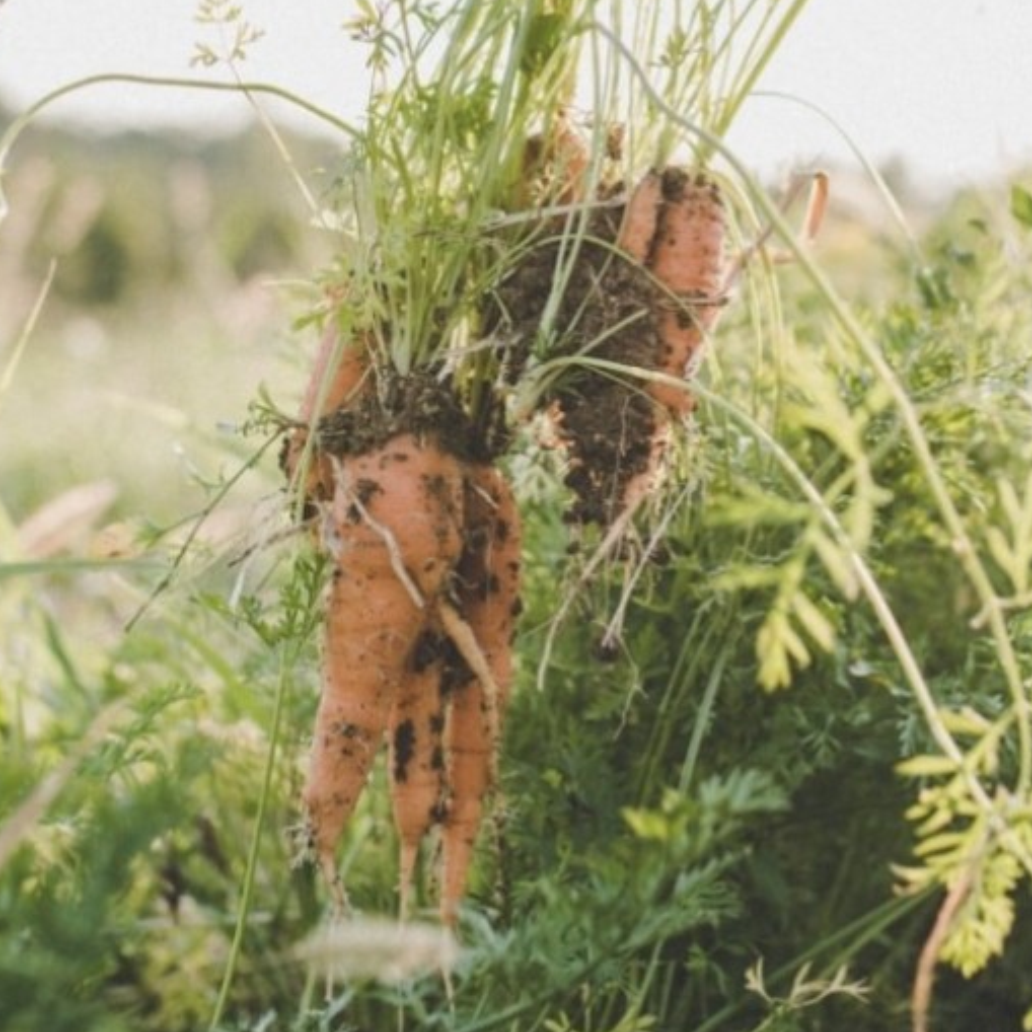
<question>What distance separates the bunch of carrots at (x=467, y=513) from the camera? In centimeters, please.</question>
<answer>Approx. 87.8 centimeters</answer>
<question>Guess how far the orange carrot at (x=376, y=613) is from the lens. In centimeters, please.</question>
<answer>Approx. 86.7 centimeters</answer>
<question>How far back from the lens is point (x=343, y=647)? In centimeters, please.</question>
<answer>Approx. 87.0 centimeters</answer>
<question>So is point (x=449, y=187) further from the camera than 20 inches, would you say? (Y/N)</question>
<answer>Y</answer>
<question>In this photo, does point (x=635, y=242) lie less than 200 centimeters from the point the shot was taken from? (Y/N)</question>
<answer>Y</answer>
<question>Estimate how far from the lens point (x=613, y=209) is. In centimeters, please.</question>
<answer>Approx. 88.0 centimeters</answer>
